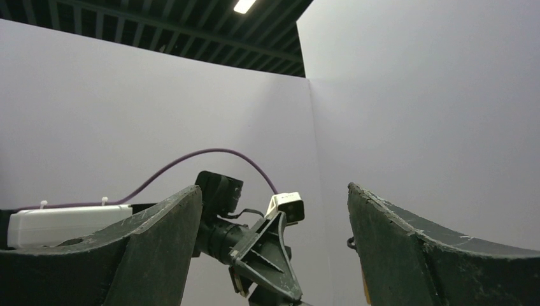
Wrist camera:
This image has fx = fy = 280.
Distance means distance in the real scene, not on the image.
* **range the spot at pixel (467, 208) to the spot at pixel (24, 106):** 107.8 centimetres.
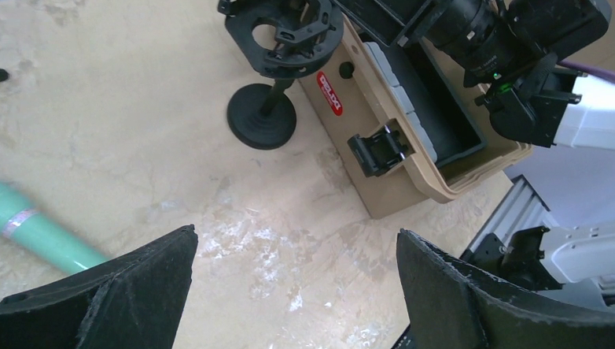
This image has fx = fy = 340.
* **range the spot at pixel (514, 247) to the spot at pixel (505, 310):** 50.6 centimetres.
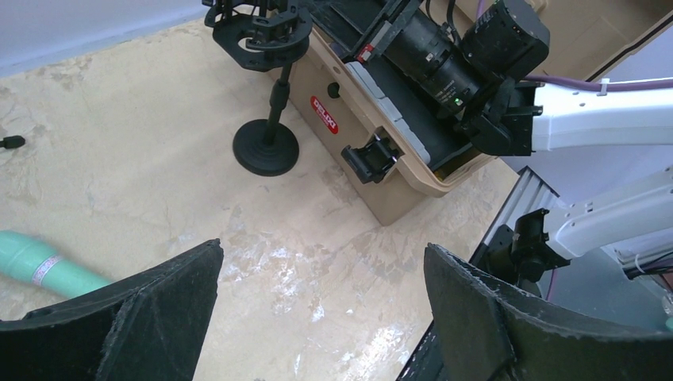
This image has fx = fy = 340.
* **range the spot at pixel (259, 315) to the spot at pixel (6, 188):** 35.5 centimetres.
